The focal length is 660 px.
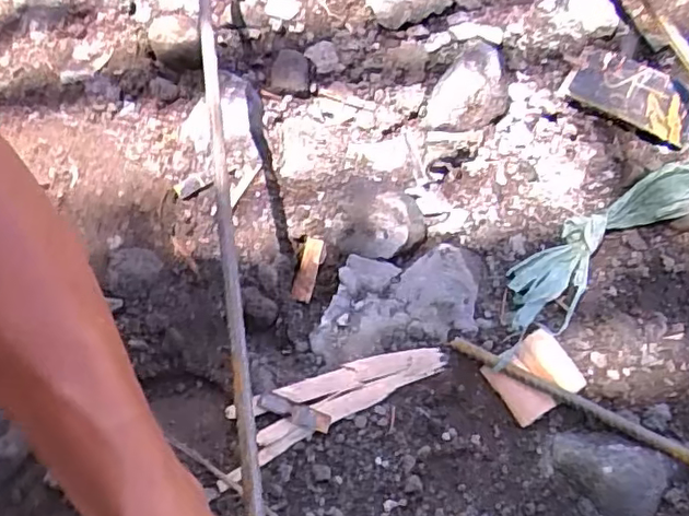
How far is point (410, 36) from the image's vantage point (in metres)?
0.657

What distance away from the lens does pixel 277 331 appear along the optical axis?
525 mm

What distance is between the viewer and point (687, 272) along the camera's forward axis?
1.879 ft

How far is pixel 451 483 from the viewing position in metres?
0.481

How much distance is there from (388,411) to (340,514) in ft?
0.270

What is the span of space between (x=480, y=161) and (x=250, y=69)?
0.758 feet

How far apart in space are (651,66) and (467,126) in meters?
0.190

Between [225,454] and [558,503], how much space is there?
9.60 inches

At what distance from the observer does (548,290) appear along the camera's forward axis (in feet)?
1.807

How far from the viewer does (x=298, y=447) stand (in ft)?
1.576

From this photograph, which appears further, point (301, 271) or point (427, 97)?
point (427, 97)

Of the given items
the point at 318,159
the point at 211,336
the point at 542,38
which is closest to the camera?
the point at 211,336

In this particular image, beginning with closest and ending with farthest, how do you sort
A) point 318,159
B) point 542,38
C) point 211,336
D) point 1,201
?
point 1,201 → point 211,336 → point 318,159 → point 542,38

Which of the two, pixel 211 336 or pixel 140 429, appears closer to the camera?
pixel 140 429

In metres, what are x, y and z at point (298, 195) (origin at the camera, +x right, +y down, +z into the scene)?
(-0.041, -0.055, 0.573)

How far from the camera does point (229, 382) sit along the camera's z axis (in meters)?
0.510

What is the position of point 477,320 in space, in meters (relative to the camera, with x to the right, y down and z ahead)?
(0.109, 0.052, 0.541)

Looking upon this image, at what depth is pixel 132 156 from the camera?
576 mm

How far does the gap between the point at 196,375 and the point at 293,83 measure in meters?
0.283

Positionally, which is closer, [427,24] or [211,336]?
[211,336]

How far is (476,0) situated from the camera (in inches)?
26.38

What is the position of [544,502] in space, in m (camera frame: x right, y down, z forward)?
(0.145, 0.178, 0.479)

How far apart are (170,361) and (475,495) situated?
251mm
